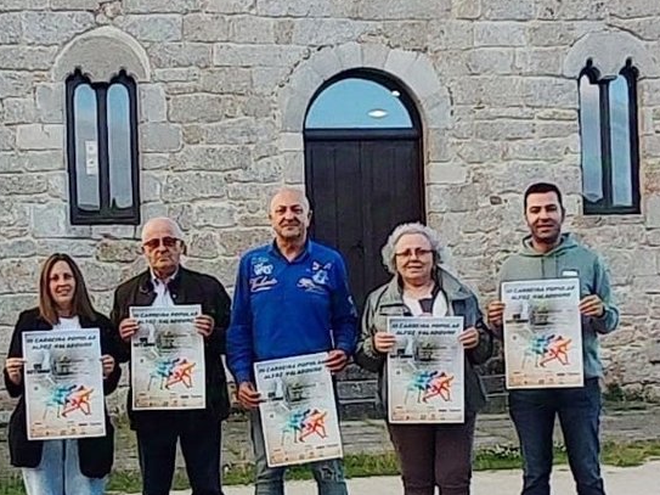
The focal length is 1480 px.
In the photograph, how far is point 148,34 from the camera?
1313 centimetres

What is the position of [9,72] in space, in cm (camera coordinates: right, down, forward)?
(-282, -154, 1289)

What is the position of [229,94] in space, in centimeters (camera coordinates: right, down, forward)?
(-90, -137, 1327)

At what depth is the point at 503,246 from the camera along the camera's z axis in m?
13.8

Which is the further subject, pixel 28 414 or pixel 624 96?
pixel 624 96

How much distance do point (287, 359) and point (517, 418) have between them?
998 millimetres

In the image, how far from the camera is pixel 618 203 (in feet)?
46.8

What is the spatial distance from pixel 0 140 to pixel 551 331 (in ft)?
26.1

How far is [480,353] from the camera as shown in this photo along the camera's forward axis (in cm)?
602

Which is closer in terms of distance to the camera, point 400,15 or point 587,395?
point 587,395

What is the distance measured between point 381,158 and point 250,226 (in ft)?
4.80

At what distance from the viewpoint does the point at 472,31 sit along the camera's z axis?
543 inches

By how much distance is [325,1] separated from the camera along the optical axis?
44.3 feet

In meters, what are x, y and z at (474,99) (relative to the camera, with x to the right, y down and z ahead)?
(1.31, -1.35, 13.76)

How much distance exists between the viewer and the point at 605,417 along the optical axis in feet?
42.2

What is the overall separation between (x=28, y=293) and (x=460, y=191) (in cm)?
403

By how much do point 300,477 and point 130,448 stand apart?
209cm

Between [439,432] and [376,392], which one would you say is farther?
[376,392]

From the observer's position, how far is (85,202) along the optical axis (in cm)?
1314

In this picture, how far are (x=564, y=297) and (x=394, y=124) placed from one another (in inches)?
316

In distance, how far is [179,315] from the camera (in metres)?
5.96
